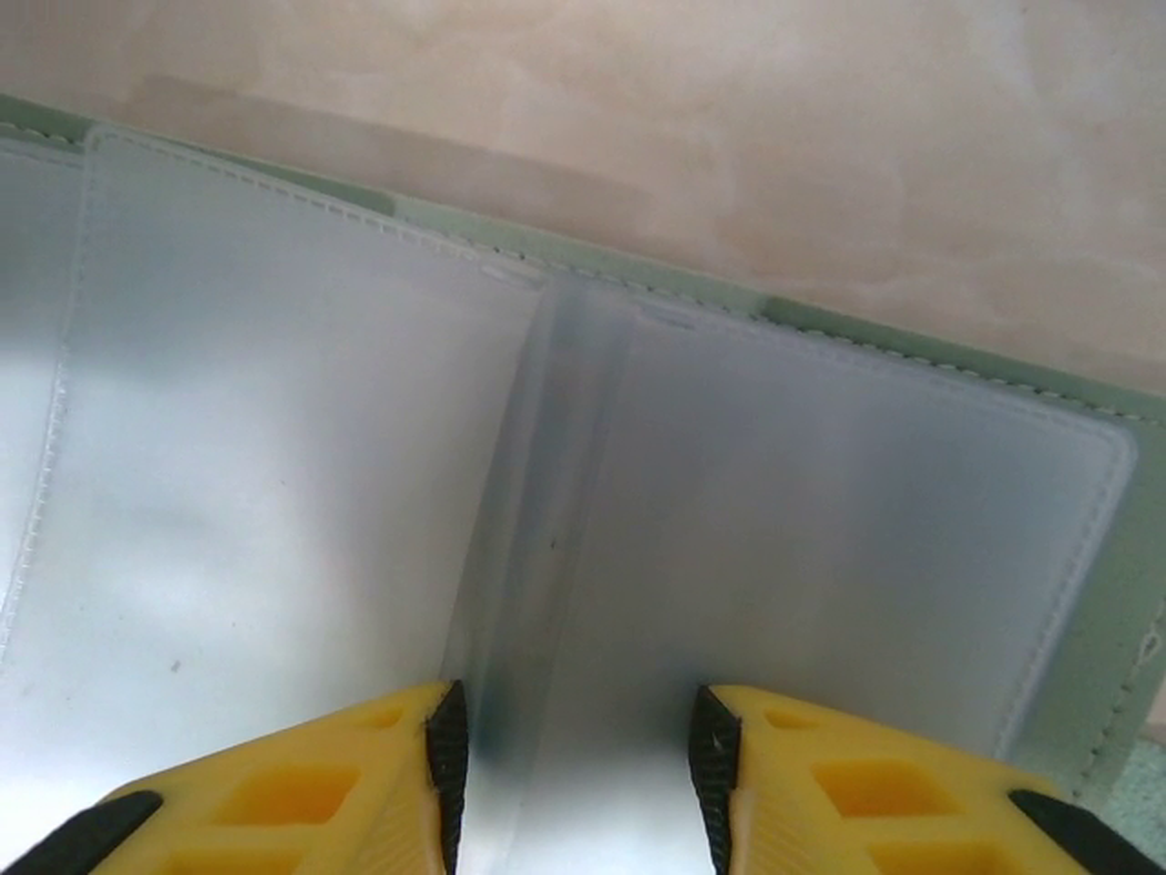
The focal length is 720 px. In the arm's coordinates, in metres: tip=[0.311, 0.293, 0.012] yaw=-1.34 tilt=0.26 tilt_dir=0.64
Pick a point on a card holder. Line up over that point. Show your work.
Card holder: pixel (875, 547)
Spot straight below the gripper: (588, 716)
Error right in the picture ~ 0.034 m
Error up in the picture ~ 0.024 m
Picture right, in the arm's axes = (cos(yaw), sin(yaw)) = (cos(-1.34), sin(-1.34)) = (0.229, -0.973)
Picture up, in the arm's axes = (-sin(yaw), cos(yaw)) = (0.973, 0.229)
Move = error right * picture right + error up * picture up = 0.034 * (0.229, -0.973) + 0.024 * (0.973, 0.229) = (0.031, -0.028) m
Goal = tip + move = (0.311, 0.293) + (0.031, -0.028) = (0.342, 0.265) m
Length of the move = sqrt(0.031**2 + (-0.028)**2) = 0.042 m
Already lined up (within 0.02 m)? 0.042 >= 0.02, so no
